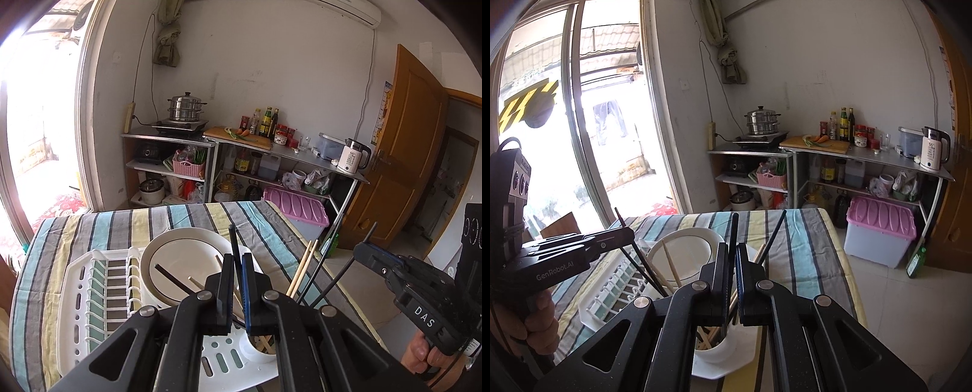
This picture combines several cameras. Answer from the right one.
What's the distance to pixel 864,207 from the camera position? 104.7 cm
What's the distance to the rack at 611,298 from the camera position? 29.9 cm
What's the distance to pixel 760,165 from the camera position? 138.9 cm
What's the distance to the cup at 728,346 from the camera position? 18.7 cm
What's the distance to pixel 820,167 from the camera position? 130.1 cm
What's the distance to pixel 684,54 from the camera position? 108.2 cm
